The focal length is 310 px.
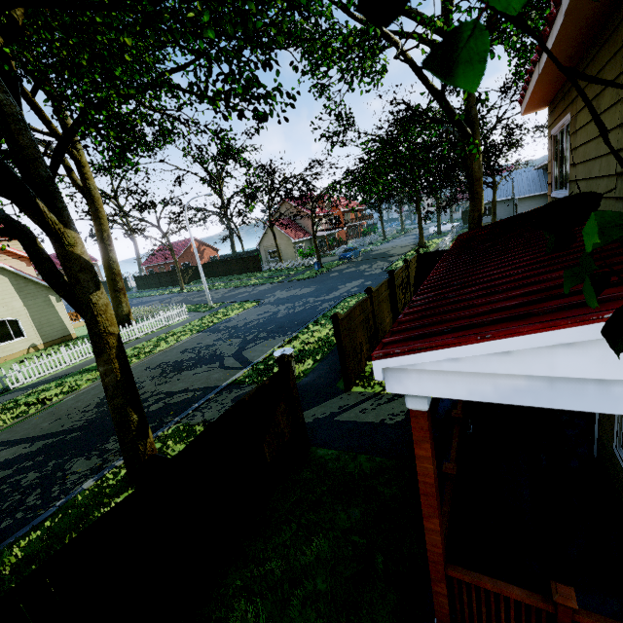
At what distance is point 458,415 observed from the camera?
454 cm

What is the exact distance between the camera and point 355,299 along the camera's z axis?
18.7 meters

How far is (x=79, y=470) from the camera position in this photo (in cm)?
784

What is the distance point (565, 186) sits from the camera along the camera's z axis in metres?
6.08

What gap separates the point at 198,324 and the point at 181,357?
5.86 metres

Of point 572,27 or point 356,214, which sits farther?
point 356,214

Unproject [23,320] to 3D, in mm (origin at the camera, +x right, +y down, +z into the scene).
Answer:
(-19334, 622, 20938)

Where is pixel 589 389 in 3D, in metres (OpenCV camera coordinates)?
(1.54, 0.43, 1.73)

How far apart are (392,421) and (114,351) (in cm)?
614

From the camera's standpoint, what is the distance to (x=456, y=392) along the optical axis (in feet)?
6.88

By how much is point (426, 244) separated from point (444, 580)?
38934 millimetres

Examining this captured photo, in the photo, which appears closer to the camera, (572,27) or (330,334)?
(572,27)

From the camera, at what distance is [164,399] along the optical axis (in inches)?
426

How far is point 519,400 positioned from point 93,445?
10.7m

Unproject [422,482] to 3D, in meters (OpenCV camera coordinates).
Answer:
(0.92, 1.41, 2.58)

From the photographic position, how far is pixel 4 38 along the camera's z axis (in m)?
5.58

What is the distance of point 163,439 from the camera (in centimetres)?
837

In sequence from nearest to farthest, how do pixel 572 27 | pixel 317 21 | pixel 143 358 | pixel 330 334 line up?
pixel 572 27
pixel 317 21
pixel 330 334
pixel 143 358

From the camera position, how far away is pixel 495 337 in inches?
72.4

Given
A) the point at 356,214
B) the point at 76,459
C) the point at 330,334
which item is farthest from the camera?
the point at 356,214

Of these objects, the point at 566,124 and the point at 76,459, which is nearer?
the point at 566,124

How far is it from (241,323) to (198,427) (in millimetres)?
10618

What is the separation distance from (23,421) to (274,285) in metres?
21.4
